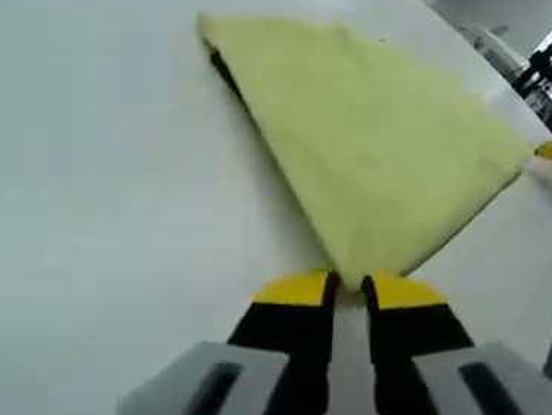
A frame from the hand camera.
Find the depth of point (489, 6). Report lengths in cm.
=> roughly 317.8 cm
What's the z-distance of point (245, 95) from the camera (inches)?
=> roughly 6.9 in
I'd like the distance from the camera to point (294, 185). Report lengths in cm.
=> roughly 15.3 cm
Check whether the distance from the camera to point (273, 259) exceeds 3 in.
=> yes
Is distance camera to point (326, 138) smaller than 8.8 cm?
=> no
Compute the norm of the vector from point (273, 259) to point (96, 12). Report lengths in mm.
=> roughly 204 mm
